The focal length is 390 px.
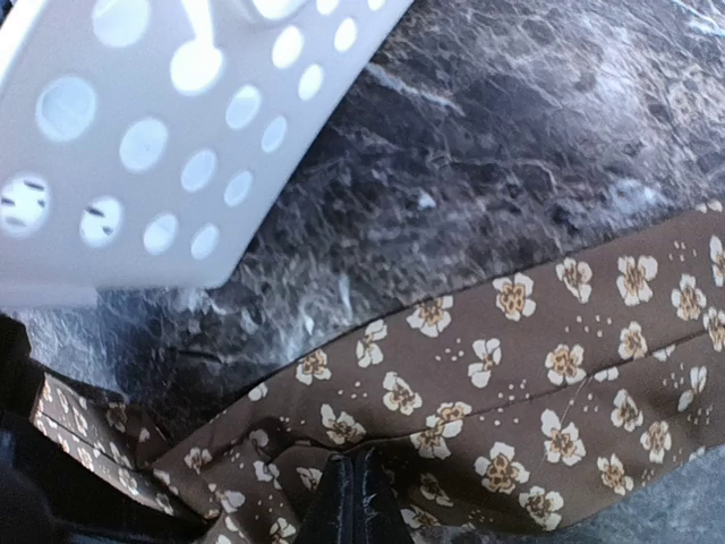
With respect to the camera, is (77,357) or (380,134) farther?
(77,357)

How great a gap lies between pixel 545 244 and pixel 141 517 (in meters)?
0.124

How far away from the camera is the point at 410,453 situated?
0.090 meters

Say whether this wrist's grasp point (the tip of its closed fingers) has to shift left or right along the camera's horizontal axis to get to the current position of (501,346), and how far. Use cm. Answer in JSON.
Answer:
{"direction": "right", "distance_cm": 3.6}

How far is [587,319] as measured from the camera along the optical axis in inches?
3.22

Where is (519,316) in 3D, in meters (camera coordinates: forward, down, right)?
(0.087, 0.011, 0.040)

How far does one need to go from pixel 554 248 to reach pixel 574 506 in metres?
0.068

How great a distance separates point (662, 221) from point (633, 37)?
0.056 m

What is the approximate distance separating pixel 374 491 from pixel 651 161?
0.348ft

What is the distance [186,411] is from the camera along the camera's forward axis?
115 millimetres

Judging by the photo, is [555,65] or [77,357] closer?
[555,65]

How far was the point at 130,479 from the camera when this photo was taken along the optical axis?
12.1 cm

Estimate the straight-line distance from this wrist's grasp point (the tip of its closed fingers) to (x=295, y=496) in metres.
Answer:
0.021

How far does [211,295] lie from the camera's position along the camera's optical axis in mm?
113

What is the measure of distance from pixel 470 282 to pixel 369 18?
0.070 metres

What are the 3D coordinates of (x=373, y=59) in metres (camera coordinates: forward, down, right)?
(0.102, -0.062, 0.006)

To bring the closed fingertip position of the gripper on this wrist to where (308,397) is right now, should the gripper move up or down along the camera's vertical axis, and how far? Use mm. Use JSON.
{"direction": "up", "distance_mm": 18}

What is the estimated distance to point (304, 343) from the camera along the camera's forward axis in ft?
0.340

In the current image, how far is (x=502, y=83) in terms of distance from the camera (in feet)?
0.298

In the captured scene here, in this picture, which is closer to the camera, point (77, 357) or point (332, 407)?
point (332, 407)

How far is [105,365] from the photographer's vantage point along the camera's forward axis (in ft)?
0.418

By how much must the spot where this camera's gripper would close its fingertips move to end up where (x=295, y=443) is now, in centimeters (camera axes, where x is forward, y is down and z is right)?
(0.7, -0.4, -1.6)

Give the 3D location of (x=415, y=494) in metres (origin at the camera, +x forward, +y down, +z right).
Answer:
(0.090, 0.059, 0.017)

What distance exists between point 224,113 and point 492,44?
0.253 feet

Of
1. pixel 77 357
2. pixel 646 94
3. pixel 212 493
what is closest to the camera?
pixel 646 94

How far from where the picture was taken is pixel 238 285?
11.0cm

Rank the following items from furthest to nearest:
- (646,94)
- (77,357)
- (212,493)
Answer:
(77,357), (212,493), (646,94)
